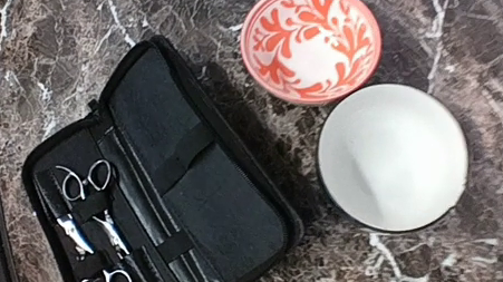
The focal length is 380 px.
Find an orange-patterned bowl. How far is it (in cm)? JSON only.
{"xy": [309, 35], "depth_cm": 35.0}
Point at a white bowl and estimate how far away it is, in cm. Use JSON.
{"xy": [394, 159], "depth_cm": 27.5}
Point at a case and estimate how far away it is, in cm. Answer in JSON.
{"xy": [203, 223], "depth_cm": 29.1}
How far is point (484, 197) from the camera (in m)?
0.30
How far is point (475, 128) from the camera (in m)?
0.32
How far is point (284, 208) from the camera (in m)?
0.26
